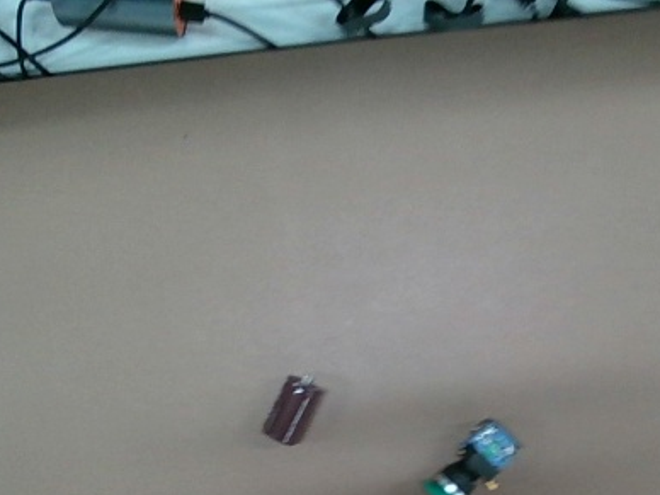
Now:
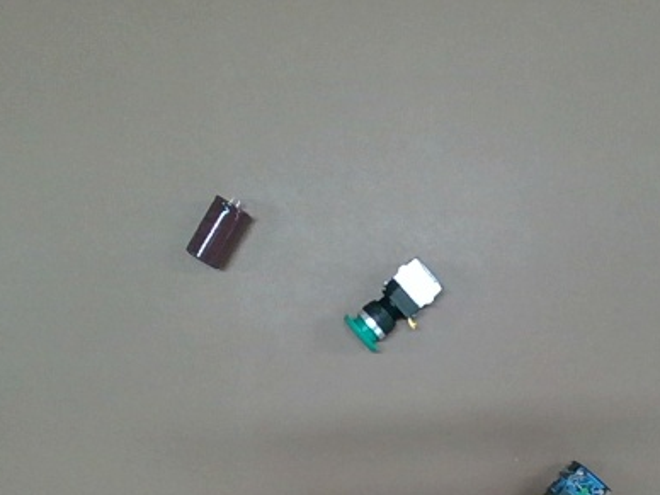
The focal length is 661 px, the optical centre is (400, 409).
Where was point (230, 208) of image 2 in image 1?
[302, 387]
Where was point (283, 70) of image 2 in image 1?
[343, 246]
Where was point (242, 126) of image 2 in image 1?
[307, 303]
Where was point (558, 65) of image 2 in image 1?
[615, 219]
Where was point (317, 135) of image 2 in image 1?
[381, 305]
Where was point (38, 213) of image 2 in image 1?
[111, 403]
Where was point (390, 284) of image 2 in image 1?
[466, 449]
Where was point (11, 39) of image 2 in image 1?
[77, 241]
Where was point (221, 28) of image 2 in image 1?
[281, 211]
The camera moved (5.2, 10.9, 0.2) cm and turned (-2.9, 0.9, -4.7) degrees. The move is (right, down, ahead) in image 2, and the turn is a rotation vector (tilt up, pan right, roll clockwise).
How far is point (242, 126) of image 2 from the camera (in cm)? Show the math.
Match in image 1: (307, 303)
Lens distortion: small
Corrected for the turn = (307, 303) rotated by (2.9, -0.9, 4.7) degrees = (306, 260)
Disparity in y = 260 − 126 = 134 px
Pixels from centre = 260 − 409 = -149 px
Depth = (focal length × move down − pixels from centre × move ahead) ÷ disparity = (661 × 10.9 − (-149) × 0.2) ÷ 134 = (7204.9 − (-29.8)) ÷ 134 = 7234.7 ÷ 134 = 54.0 cm
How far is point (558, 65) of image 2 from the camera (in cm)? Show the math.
Match in image 1: (615, 219)
Lens distortion: small
Corrected for the turn = (615, 219) rotated by (2.9, -0.9, 4.7) degrees = (623, 202)
Disparity in y = 202 − 65 = 137 px
Pixels from centre = 202 − 409 = -207 px
Depth = (focal length × move down − pixels from centre × move ahead) ÷ disparity = (661 × 10.9 − (-207) × 0.2) ÷ 137 = (7204.9 − (-41.4)) ÷ 137 = 7246.3 ÷ 137 = 52.9 cm
